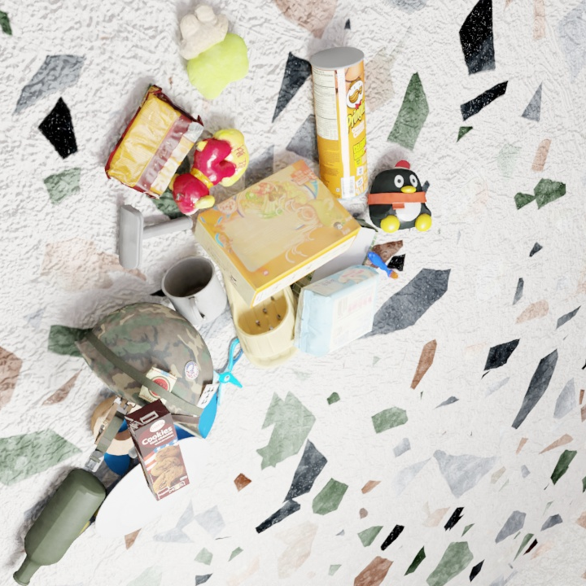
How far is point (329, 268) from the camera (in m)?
1.253
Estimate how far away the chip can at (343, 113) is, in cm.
111.8
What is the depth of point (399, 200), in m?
1.197
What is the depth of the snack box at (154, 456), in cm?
97.7
